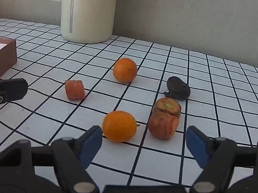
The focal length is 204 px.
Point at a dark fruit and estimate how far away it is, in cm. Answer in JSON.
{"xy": [177, 88], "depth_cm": 29.8}
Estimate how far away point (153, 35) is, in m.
0.552
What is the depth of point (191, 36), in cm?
53.3
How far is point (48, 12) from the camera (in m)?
0.585
